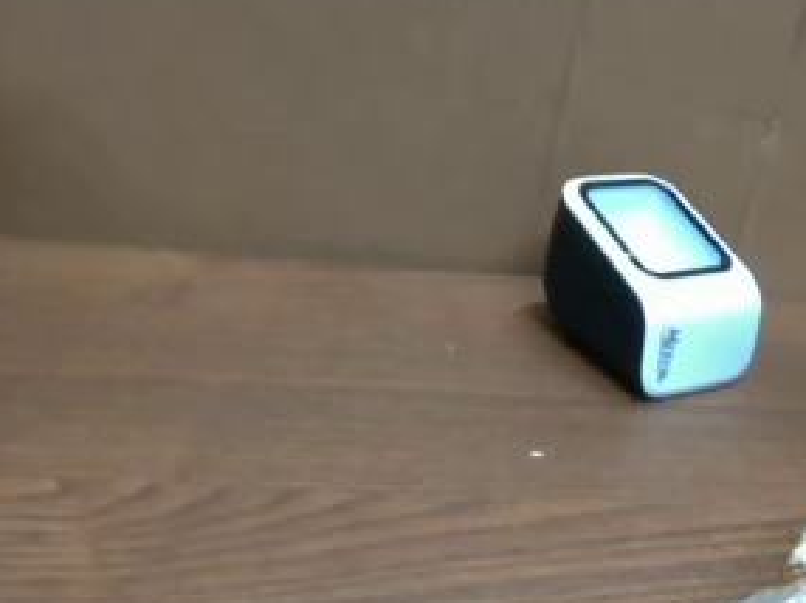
To grab the white barcode scanner, should the gripper move toward the right or left side of the image? Right.
For a person standing where the camera is and facing the same way, which hand, right or left, is farther from the white barcode scanner? Left.
